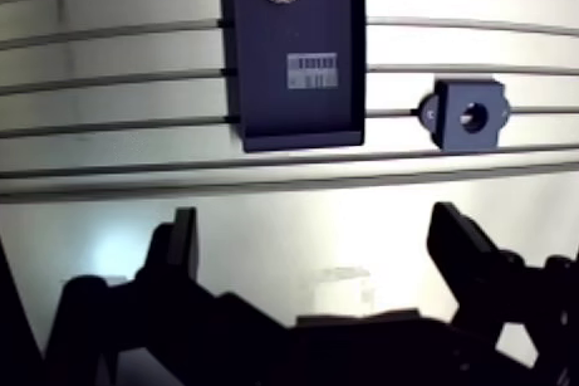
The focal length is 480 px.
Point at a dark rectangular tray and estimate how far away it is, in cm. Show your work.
Position in the image: (260, 97)
Edges: (225, 45), (364, 41)
Size in pixels = sqrt((364 - 225)^2 + (45 - 41)^2) = 139 px
Real size: about 13.9 cm
Depth = focal length * real size / size in pixels = 480 * 13.9 / 139 = 48.0 cm
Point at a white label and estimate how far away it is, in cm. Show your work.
Position in the image: (313, 69)
Edges: (286, 71), (337, 71)
Size in pixels = 337 - 286 = 51 px
Real size: about 5.2 cm
Depth = focal length * real size / size in pixels = 480 * 5.2 / 51 = 48.9 cm
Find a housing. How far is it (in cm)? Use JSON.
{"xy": [492, 128], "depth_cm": 48.2}
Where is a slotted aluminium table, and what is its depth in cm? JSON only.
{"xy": [103, 84], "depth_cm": 48.3}
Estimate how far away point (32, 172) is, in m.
0.522
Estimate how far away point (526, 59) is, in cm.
47.5
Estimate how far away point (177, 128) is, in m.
0.502
